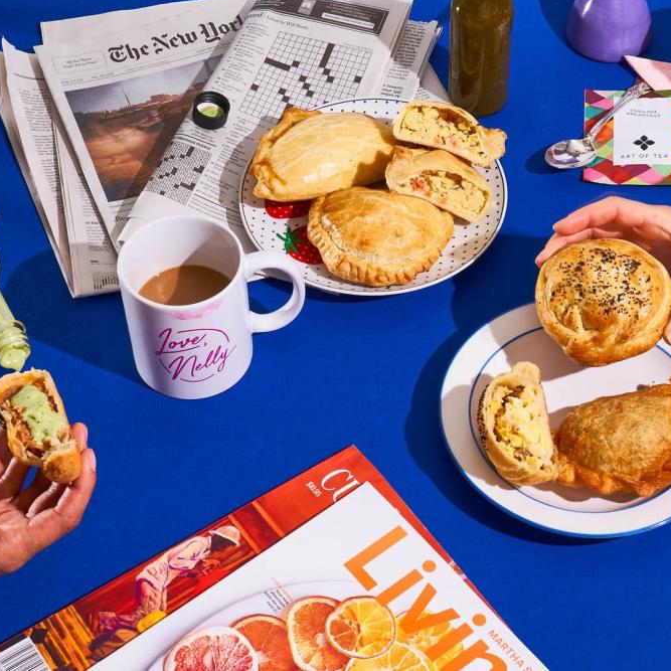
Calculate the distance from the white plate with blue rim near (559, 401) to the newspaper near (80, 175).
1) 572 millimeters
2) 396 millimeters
2)

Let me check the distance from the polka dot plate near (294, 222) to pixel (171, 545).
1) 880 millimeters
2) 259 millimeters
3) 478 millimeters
2)

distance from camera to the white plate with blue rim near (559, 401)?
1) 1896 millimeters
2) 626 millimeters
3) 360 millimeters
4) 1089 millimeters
4)

